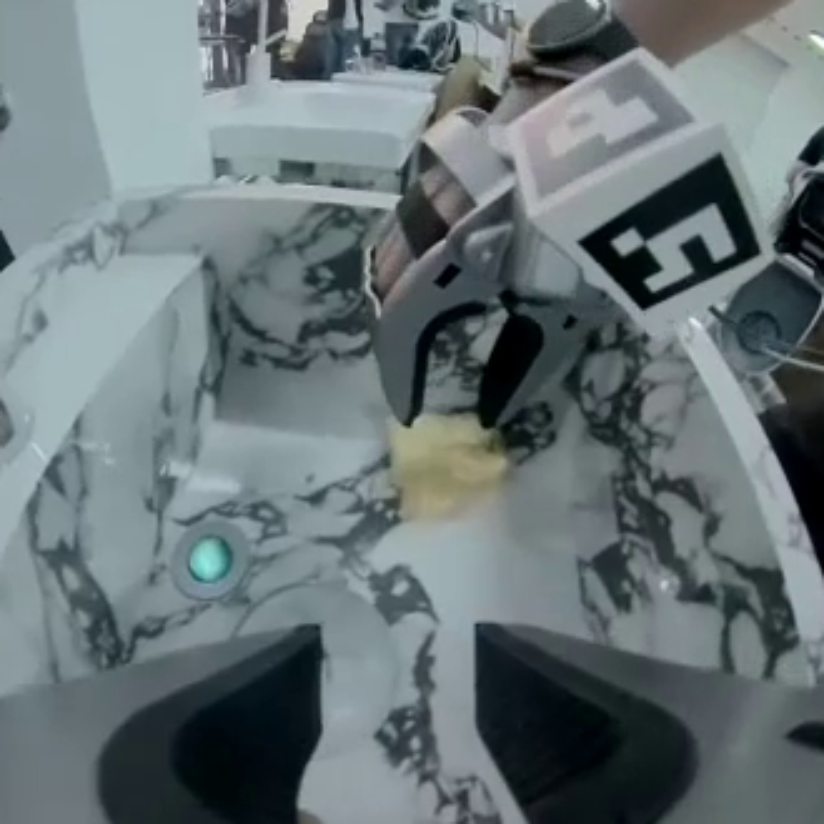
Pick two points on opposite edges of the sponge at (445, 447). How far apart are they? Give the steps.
Real size ~ 7.8 cm
Edges: (437, 413), (460, 508)
Apparent size = sqrt((460 - 437)**2 + (508 - 413)**2) = 98 px
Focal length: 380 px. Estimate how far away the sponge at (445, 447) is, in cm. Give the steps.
Distance from the camera = focal length * real size / apparent size = 380 * 7.8 / 98 = 30.2 cm
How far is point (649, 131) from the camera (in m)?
0.072
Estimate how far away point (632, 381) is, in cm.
22.9
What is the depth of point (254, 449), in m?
0.298
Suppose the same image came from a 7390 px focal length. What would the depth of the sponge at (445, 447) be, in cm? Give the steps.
Distance from the camera = focal length * real size / apparent size = 7390 * 7.8 / 98 = 588.2 cm
